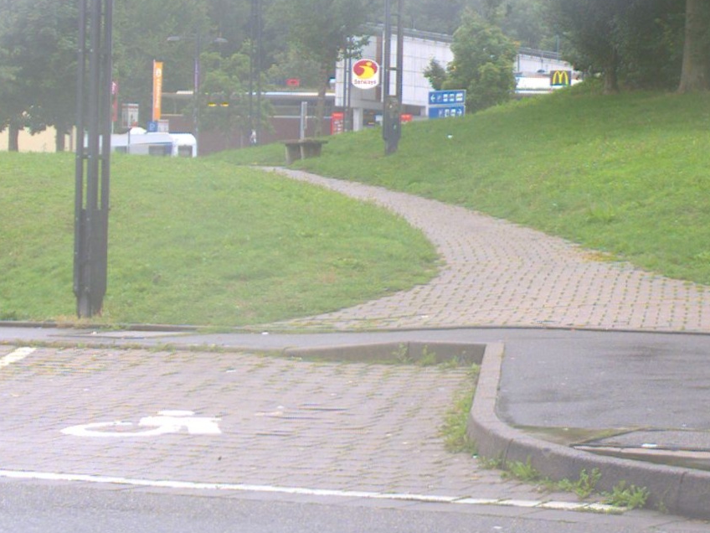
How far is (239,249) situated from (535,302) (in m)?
3.91

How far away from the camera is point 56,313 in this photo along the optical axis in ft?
77.9

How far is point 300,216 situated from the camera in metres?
27.6

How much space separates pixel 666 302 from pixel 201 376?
504 cm

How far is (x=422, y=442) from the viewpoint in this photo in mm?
14922

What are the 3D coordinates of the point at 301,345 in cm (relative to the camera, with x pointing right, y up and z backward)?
(-37, -55, -2009)

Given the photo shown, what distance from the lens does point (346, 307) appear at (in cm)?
2328

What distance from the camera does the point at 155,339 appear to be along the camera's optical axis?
21.0 metres

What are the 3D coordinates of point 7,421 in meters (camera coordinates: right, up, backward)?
(-1.98, -0.88, -16.37)

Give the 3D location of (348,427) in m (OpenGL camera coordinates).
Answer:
(-0.04, -0.88, -15.73)

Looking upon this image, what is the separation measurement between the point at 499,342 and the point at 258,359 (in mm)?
1868

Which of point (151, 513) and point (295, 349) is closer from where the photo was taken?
point (151, 513)

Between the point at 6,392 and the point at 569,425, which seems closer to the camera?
the point at 569,425

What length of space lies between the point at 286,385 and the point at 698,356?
2.62 m

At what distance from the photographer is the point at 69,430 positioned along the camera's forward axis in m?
15.9

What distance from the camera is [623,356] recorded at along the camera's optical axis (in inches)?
716

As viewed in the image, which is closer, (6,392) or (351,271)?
(6,392)

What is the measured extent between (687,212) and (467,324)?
356 inches

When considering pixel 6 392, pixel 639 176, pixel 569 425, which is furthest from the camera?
pixel 639 176

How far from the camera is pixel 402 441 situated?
14.8m

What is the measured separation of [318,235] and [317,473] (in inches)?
504

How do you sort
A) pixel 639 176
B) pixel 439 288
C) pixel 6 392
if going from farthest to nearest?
pixel 639 176
pixel 439 288
pixel 6 392

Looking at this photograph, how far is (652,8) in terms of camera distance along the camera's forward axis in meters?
50.5
